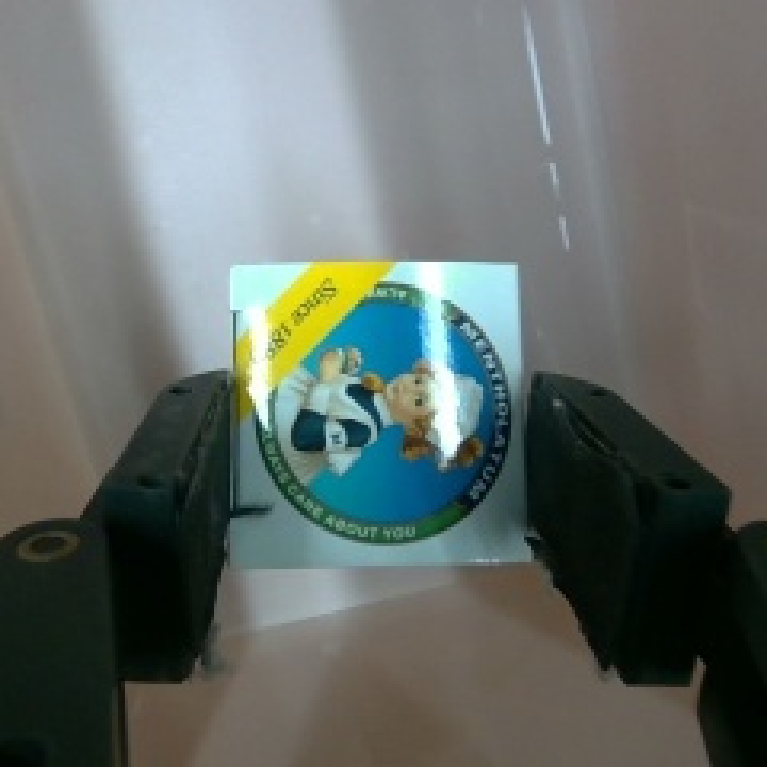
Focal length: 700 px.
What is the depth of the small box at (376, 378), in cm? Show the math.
Actual size ≈ 4.3 cm
Opposite edges: (374, 262), (380, 562)
Size in pixels = sqrt((380 - 374)^2 + (562 - 262)^2) = 300 px
Distance from the camera = focal length * actual size / size in pixels = 700 * 4.3 / 300 = 10.0 cm
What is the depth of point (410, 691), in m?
0.20
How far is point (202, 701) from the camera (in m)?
0.20
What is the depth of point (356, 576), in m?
0.19
